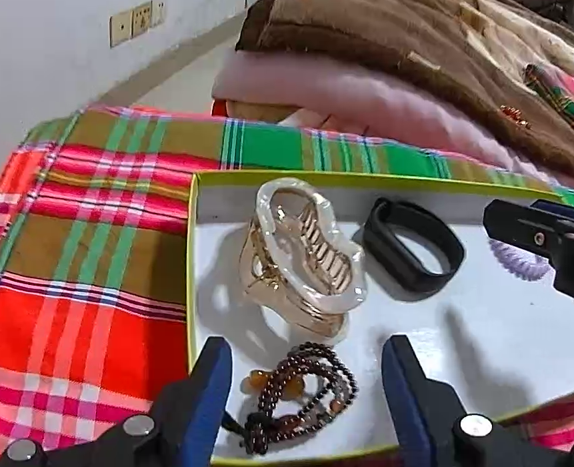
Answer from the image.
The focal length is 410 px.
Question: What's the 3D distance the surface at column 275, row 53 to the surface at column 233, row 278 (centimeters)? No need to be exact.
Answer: About 33 cm.

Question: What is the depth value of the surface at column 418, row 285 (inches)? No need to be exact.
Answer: About 9 in.

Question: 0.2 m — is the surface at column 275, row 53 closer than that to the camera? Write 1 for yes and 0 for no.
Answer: 0

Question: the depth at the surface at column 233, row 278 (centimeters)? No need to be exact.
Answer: About 22 cm.

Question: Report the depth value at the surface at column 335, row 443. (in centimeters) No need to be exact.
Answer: About 16 cm.

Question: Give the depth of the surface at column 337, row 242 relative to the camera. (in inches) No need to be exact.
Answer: About 8 in.

